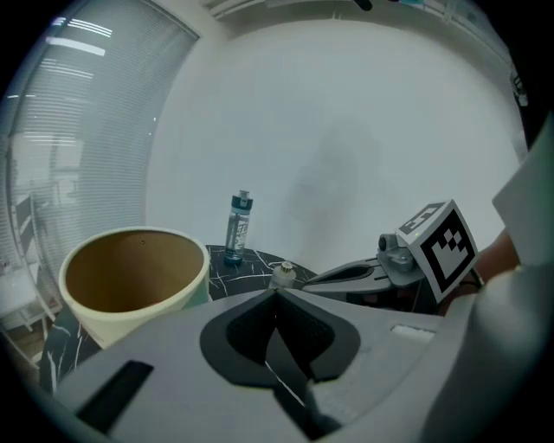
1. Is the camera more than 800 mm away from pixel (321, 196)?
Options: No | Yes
No
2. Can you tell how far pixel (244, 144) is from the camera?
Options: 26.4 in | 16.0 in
26.4 in
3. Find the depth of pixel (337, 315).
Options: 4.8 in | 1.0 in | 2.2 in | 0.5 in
2.2 in
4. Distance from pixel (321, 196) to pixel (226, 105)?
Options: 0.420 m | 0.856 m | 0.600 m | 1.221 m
0.856 m
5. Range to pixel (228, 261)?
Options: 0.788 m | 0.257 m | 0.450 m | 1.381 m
0.450 m
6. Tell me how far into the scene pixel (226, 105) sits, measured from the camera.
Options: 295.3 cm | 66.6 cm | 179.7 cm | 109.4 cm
66.6 cm
